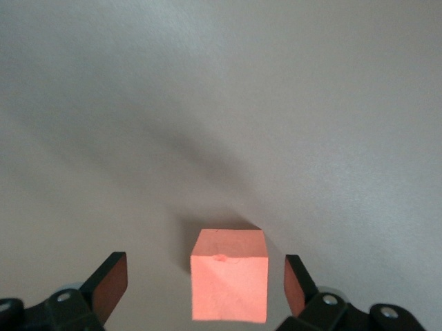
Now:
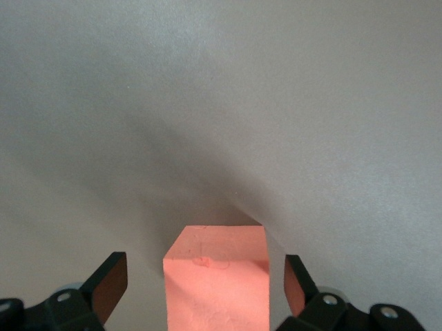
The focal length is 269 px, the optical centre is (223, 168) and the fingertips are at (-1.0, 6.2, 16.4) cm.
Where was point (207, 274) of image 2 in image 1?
[223, 267]
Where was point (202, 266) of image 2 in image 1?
[220, 261]
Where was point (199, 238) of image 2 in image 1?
[214, 239]
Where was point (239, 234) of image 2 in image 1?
[244, 236]
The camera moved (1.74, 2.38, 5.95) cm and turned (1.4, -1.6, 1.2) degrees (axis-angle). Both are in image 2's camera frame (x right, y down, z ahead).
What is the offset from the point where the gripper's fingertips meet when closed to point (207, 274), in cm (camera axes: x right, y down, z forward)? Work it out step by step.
Match in image 1: (223, 267)
Lens distortion: small
Corrected for the turn = (223, 267) rotated by (-1.4, 1.6, -1.2) degrees = (233, 274)
Shift in x = 233 - 207 = 26 px
Pixels from centre = 233 - 223 = 10 px
Depth = (focal length · move right - pixels from centre · move ahead) / shift = (269 · 1.74 - 10 · 5.95) / 26 = (468.06 - 59.5) / 26 = 408.56 / 26 = 15.7 cm
Right of the camera = (x - centre x) · depth / focal length = (207 - 223) · 15.7 / 269 = -0.9 cm
Down from the camera = (y - centre y) · depth / focal length = (274 - 168) · 15.7 / 269 = 6.2 cm
Offset = (right, down, depth) - fingertips = (-0.9, 6.2, 15.7) - (-1.0, 6.2, 16.4) = (0.1, 0.0, -0.7) cm
Would the fingertips close on that exact spot? yes
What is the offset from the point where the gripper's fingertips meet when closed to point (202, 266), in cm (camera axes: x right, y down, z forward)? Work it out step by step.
Match in image 1: (220, 261)
Lens distortion: small
Corrected for the turn = (220, 261) rotated by (-1.4, 1.6, -1.2) degrees = (230, 268)
Shift in x = 230 - 202 = 28 px
Pixels from centre = 230 - 223 = 7 px
Depth = (focal length · move right - pixels from centre · move ahead) / shift = (269 · 1.74 - 7 · 5.95) / 28 = (468.06 - 41.65) / 28 = 426.41 / 28 = 15.2 cm
Right of the camera = (x - centre x) · depth / focal length = (202 - 223) · 15.2 / 269 = -1.2 cm
Down from the camera = (y - centre y) · depth / focal length = (266 - 168) · 15.2 / 269 = 5.5 cm
Offset = (right, down, depth) - fingertips = (-1.2, 5.5, 15.2) - (-1.0, 6.2, 16.4) = (-0.2, -0.7, -1.2) cm
Would the fingertips close on that exact spot? yes
